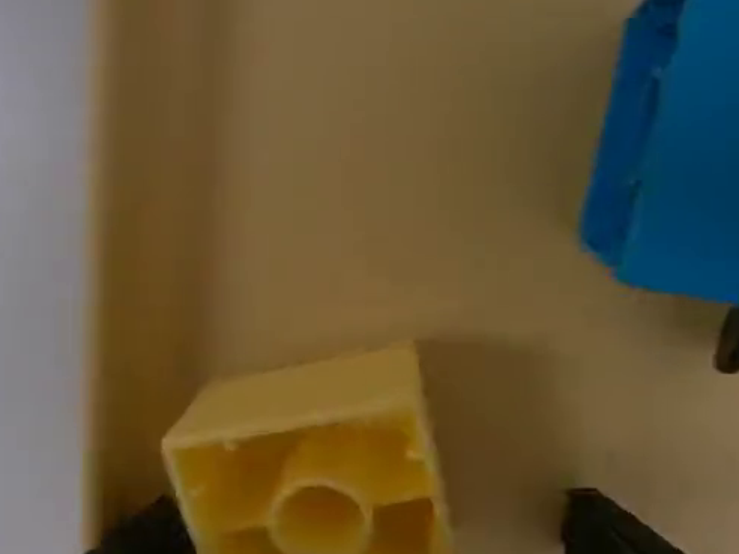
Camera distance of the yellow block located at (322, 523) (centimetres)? About 7.6 centimeters.
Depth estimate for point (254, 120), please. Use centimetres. The camera is 8.8 centimeters from point (254, 120).
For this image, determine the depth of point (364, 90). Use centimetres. I'd say 8.7 centimeters.
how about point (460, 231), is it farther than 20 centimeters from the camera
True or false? False.
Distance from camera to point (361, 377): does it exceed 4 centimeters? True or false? True.
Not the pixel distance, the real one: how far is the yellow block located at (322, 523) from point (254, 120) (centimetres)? Estimated: 5.8 centimeters.
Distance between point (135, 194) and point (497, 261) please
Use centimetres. About 5.6 centimeters apart.
